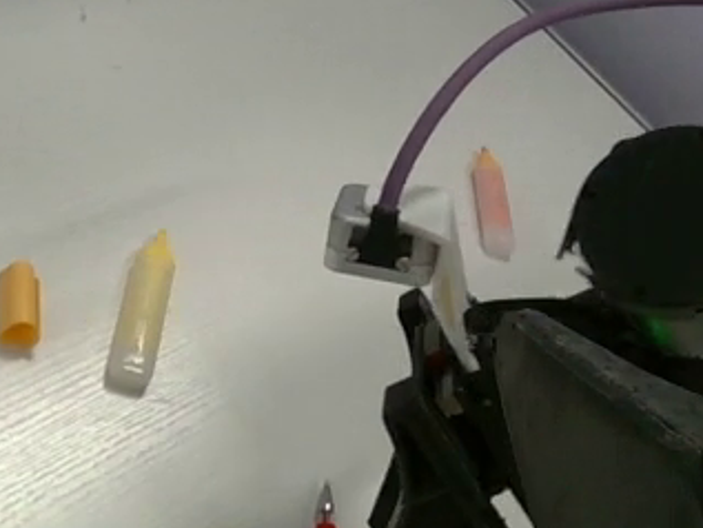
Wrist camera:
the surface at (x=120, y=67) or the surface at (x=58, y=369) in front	surface at (x=58, y=369)
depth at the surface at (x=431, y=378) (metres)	0.320
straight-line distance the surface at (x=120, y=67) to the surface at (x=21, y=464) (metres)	0.292
